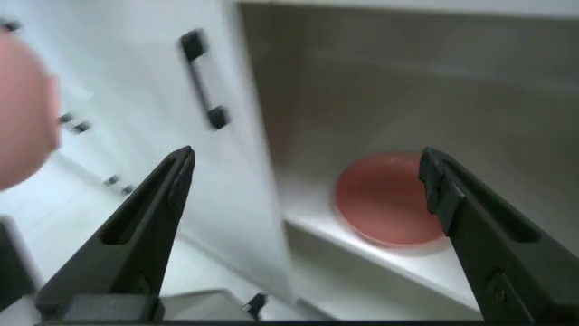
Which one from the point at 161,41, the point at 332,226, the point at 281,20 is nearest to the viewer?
the point at 161,41

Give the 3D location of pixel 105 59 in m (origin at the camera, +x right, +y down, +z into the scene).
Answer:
(-0.245, -0.142, 0.394)

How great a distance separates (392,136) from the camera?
1.684 feet

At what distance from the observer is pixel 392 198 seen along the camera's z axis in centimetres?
40.2

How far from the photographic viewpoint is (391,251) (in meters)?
0.366

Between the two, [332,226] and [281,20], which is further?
[281,20]

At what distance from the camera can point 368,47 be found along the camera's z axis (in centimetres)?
69.4

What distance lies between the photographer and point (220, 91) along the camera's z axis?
0.974 ft

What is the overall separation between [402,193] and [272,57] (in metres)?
0.517

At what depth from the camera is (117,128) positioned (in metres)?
0.562

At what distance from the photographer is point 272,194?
39.0 cm

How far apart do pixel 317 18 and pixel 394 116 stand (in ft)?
1.089

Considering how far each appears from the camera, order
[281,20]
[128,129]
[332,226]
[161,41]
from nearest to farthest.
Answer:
[161,41] < [332,226] < [128,129] < [281,20]

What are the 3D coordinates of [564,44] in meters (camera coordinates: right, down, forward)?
(0.483, -0.210, 0.512)

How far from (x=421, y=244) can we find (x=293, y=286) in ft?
1.004

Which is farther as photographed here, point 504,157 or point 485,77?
point 485,77

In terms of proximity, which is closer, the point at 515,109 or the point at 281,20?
the point at 515,109

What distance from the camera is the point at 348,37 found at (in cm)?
70.1

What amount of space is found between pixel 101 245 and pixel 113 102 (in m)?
0.494

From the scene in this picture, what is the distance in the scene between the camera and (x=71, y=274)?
0.065m

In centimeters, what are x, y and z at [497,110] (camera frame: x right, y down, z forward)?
(36.9, -9.5, 51.5)

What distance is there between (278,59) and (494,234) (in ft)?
2.427

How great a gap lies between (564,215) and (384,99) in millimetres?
330
